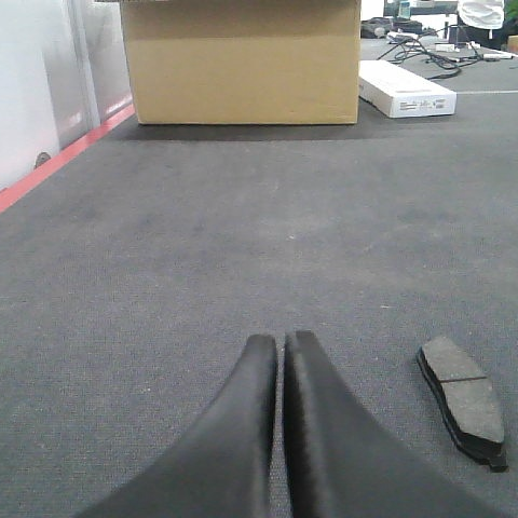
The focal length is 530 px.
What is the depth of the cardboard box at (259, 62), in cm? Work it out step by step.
Real size ~ 44.6 cm
Opposite edges: (127, 62), (357, 62)
Apparent size = 357 - 127 = 230 px
Distance = focal length * real size / apparent size = 530 * 44.6 / 230 = 102.8 cm
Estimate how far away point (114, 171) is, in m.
0.829
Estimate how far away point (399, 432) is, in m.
0.329
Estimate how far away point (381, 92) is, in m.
1.177
